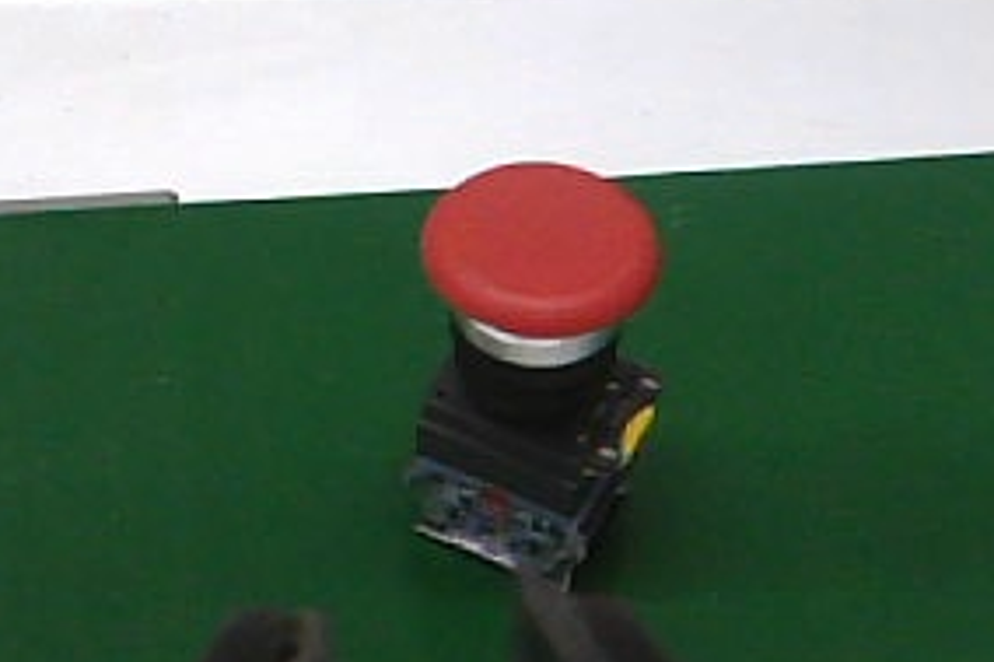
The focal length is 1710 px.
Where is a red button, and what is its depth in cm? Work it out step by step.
Pixel: (537, 246)
Edges: (423, 230), (658, 269)
Apparent size = √((658 - 423)² + (269 - 230)²) = 238 px
True size ≈ 3.9 cm
Distance from the camera = focal length · true size / apparent size = 1710 · 3.9 / 238 = 28.0 cm
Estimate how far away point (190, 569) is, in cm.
32.1
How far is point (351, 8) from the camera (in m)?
0.55
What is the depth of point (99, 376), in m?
0.35
